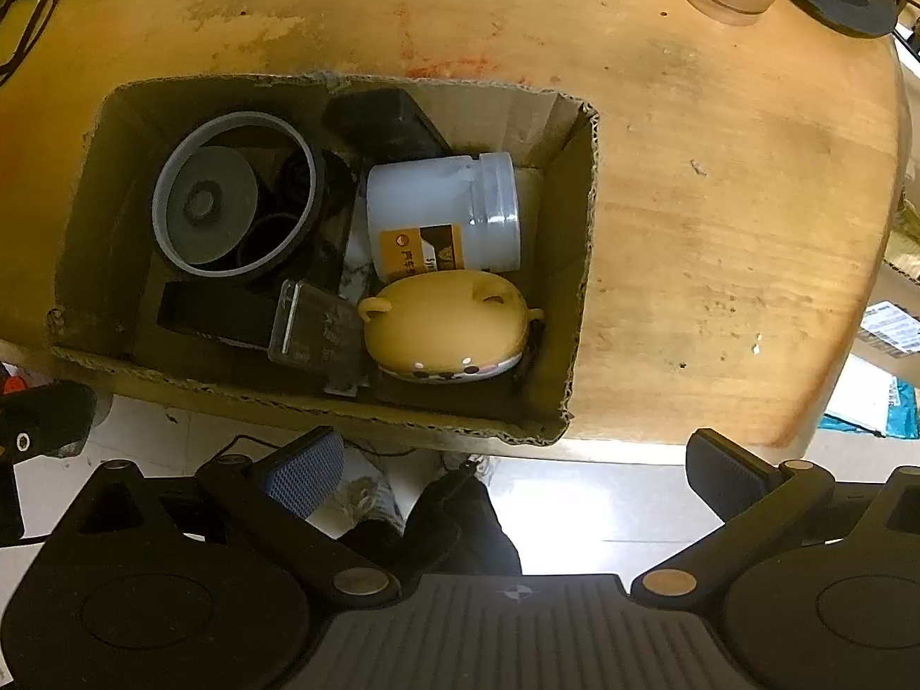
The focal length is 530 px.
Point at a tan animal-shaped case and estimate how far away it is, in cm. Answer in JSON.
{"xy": [445, 323], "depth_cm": 20.1}
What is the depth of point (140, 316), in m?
0.235
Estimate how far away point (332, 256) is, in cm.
22.7
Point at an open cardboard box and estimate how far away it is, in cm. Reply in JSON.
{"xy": [580, 239], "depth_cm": 19.5}
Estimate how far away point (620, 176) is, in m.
0.280
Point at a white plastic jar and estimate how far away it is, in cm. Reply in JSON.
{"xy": [445, 210], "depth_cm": 20.8}
